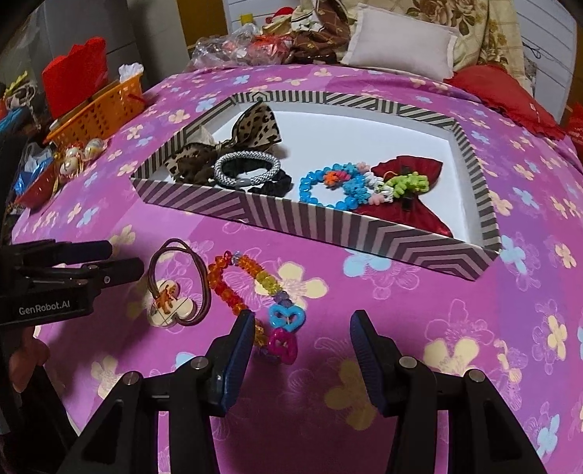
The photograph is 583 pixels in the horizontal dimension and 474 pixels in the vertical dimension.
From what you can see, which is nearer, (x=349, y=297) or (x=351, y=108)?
(x=349, y=297)

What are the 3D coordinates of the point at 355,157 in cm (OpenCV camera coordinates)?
(6.6, -8.3, 23.5)

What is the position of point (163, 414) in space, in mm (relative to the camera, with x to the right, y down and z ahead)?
(-80, 106, 102)

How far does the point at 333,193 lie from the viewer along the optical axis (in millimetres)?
203

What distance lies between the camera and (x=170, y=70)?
1219mm

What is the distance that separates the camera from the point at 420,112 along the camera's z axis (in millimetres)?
249

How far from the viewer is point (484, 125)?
1.034ft

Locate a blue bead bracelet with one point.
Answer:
[329, 182]

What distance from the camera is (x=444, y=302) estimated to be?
13.2 cm

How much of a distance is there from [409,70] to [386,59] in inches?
3.44

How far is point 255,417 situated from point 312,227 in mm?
124

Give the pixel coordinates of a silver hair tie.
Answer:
(245,167)

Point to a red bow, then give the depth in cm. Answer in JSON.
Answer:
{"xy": [411, 200], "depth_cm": 16.6}

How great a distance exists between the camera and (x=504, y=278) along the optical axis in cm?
13.4

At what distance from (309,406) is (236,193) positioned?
13.9 cm

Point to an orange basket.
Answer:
(96, 110)

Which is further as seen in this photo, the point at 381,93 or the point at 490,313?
the point at 381,93

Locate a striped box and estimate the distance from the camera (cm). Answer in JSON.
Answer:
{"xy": [335, 227], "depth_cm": 15.2}

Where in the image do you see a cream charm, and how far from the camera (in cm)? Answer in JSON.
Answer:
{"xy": [168, 302], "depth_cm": 14.7}

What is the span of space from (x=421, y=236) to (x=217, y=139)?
0.274 meters

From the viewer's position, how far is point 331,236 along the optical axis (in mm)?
161

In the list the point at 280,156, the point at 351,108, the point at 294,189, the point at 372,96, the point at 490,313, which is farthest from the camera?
the point at 372,96

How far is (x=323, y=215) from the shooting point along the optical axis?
147mm
